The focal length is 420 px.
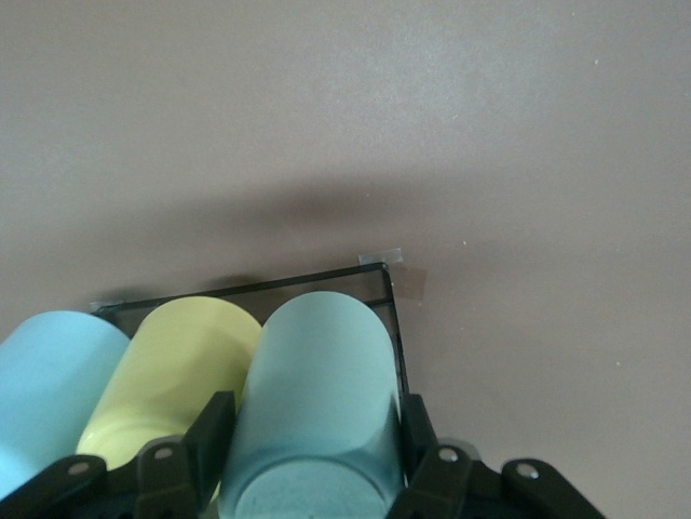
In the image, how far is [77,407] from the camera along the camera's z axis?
18.9 centimetres

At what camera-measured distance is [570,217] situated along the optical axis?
28.2 centimetres

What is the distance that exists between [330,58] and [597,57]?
0.538 feet

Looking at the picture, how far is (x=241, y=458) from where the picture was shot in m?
0.129

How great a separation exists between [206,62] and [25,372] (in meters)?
0.202

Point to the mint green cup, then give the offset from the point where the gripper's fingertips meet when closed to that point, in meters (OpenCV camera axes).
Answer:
(315, 403), offset (0.000, -0.012, -0.024)

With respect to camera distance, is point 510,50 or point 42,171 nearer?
point 510,50

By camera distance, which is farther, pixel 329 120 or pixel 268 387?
pixel 329 120

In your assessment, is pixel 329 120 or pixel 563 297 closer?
pixel 329 120

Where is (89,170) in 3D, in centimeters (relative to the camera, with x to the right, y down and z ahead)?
(-18.1, -6.3, 28.9)

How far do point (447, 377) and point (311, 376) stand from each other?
0.643 feet

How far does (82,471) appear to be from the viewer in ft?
0.339

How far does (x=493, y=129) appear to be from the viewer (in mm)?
268

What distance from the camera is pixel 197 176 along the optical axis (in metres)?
0.287

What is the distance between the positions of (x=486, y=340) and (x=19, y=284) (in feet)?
1.167

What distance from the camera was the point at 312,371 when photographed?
0.156 m

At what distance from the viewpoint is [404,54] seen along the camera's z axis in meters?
0.259

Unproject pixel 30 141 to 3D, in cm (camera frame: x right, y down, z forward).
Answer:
(-21.9, -8.3, 28.5)
